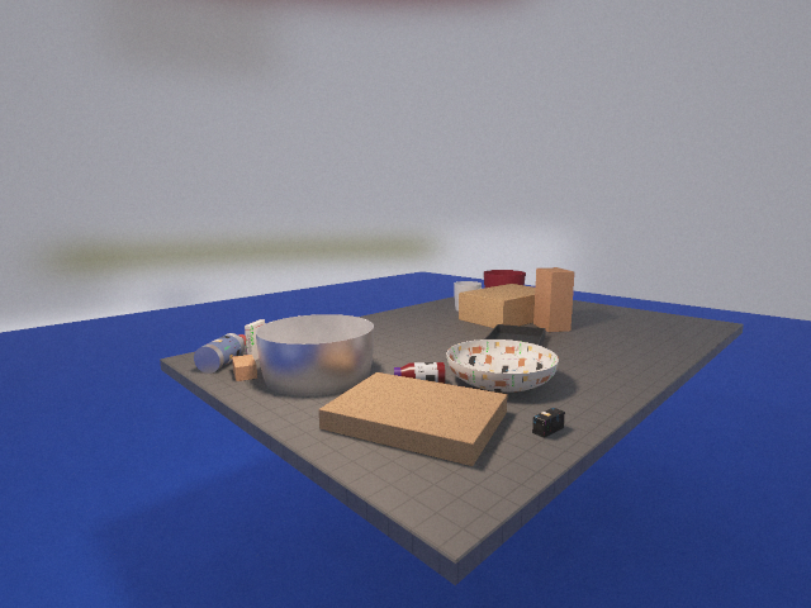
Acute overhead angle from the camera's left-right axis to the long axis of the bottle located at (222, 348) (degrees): 81°
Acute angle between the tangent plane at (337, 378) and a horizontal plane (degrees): 81°
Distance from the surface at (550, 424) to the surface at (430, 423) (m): 0.191 m
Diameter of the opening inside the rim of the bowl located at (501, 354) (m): 0.217 m
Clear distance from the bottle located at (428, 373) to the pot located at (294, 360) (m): 0.053 m
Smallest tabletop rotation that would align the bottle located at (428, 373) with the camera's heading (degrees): 86°
